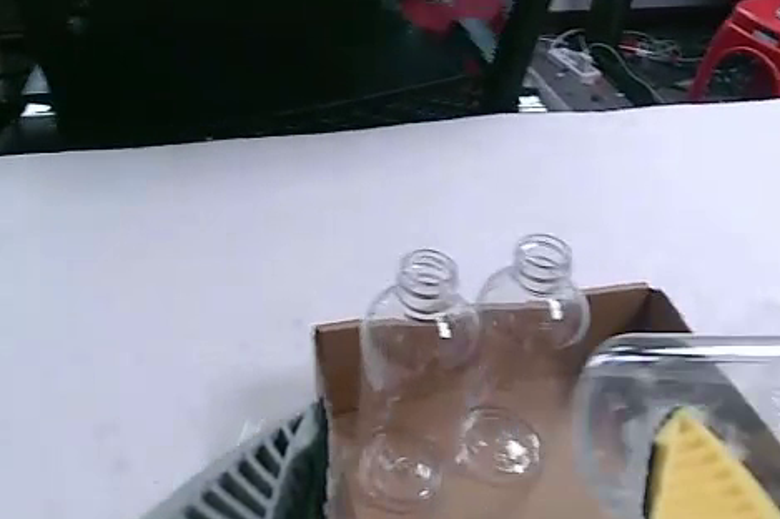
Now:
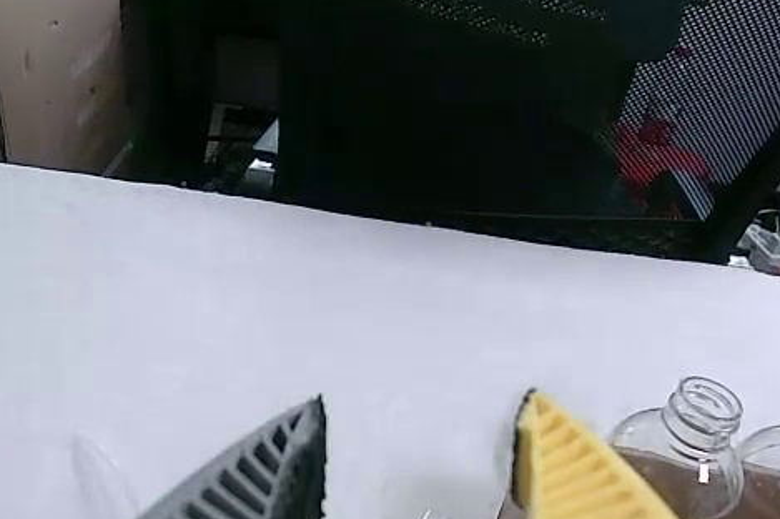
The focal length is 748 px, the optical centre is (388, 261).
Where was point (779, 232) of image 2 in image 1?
[585, 50]
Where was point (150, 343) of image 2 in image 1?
out of view
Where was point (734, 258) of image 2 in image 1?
[523, 99]
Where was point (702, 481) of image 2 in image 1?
[444, 336]
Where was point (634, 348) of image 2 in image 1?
[421, 215]
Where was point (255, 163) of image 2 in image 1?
[29, 109]
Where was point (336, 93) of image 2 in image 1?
[91, 19]
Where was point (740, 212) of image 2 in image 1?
[515, 54]
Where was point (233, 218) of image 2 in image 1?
[4, 183]
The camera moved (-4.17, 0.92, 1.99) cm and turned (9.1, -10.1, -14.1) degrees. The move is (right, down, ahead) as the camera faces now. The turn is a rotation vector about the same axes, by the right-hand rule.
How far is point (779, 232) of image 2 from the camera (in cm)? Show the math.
Match in image 1: (585, 50)
Lens distortion: small
With the camera's turn undone = (585, 50) rotated by (-9.1, 10.1, 14.1) degrees = (760, 235)
Shift in x = 760 - 779 = -19 px
Pixels from centre = 760 - 388 = 372 px
Depth = (focal length * move right - pixels from centre * move ahead) / shift = (748 * (-4.17) - 372 * 1.99) / (-19) = (-3119.16 - 740.28) / (-19) = -3859.44 / (-19) = 203.1 cm
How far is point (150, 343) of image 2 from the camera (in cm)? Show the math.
Match in image 1: out of view, so can't triangulate
Estimated depth ≈ 36.5 cm
